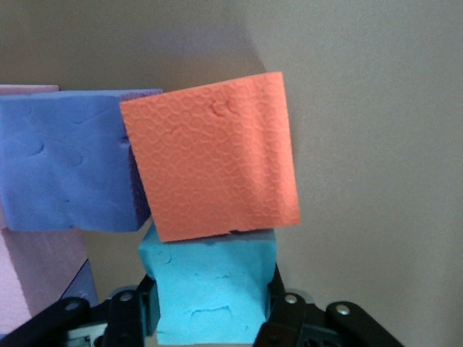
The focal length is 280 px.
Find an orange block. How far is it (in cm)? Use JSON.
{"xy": [211, 144], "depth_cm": 10.3}
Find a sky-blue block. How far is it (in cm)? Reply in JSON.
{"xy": [213, 280], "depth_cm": 12.5}
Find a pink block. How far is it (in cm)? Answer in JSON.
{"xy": [40, 262], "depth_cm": 14.6}
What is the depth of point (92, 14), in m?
0.146
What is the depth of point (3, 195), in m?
0.116
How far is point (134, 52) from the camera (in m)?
0.151
